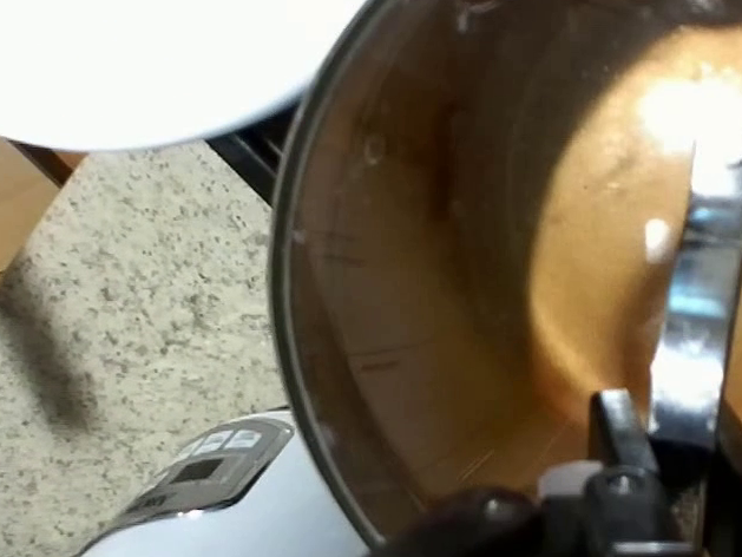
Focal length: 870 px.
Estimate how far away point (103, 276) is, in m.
0.542
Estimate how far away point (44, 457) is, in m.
0.635
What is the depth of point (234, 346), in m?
0.543
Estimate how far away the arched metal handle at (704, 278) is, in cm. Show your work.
True size ≈ 1.2 cm
Endpoints: (670, 273), (741, 285)
Size in the image = √((741 - 670)² + (285 - 273)²) = 72 px
Distance = focal length × true size / size in the image = 870 × 1.2 / 72 = 14.5 cm
